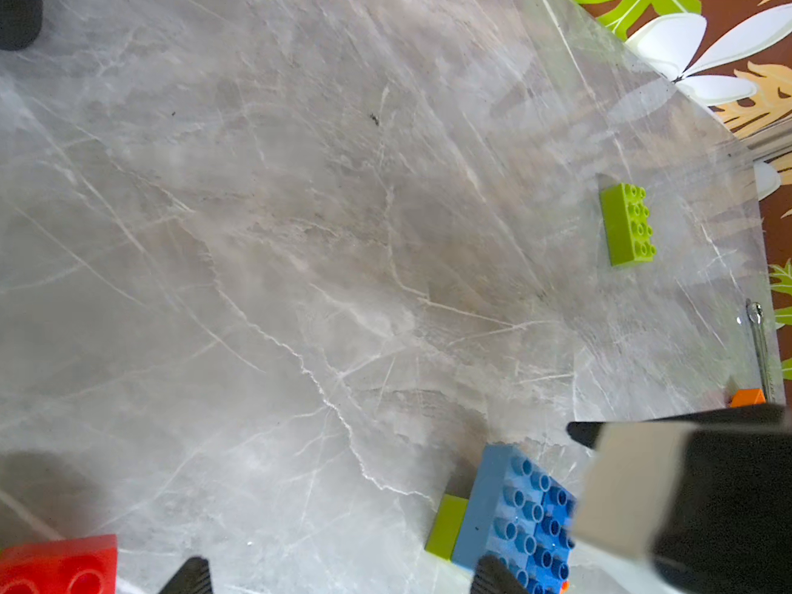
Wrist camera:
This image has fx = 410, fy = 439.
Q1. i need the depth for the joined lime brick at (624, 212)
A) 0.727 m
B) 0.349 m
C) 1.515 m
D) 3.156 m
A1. B

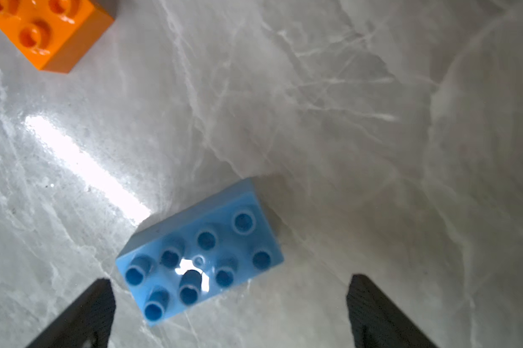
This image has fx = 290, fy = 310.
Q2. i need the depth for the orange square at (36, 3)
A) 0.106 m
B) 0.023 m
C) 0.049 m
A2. A

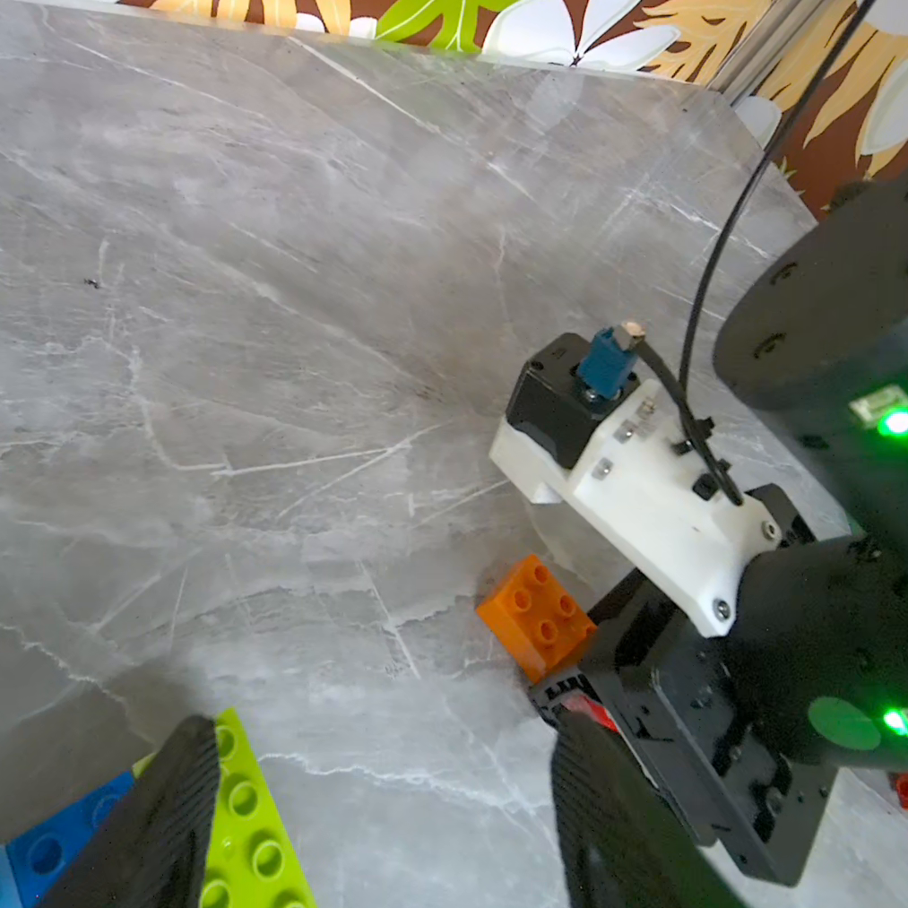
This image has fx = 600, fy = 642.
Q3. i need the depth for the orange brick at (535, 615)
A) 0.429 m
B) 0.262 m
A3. B

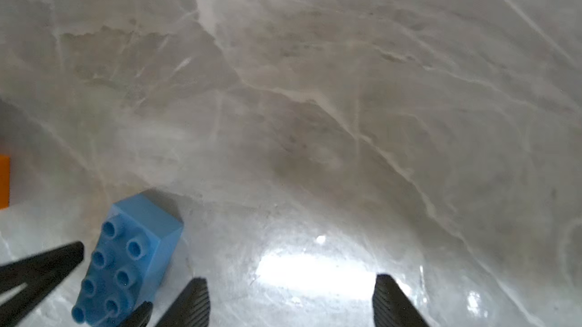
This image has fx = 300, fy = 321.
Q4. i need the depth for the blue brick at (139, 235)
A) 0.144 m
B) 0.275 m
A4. A

